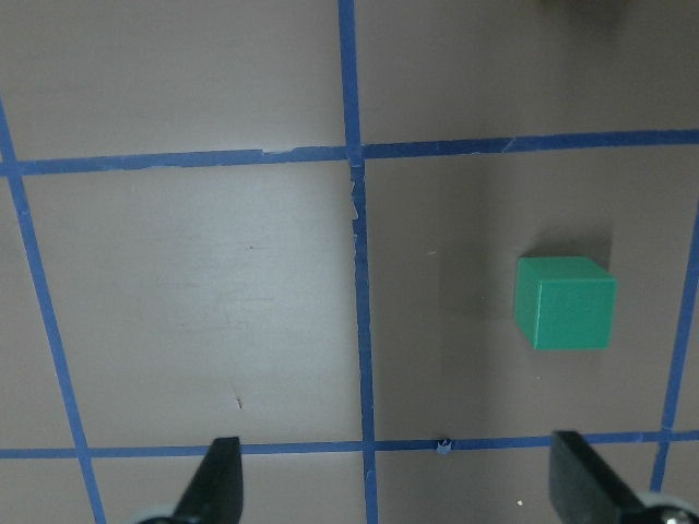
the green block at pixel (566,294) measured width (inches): 2.5
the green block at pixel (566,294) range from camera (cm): 32.1
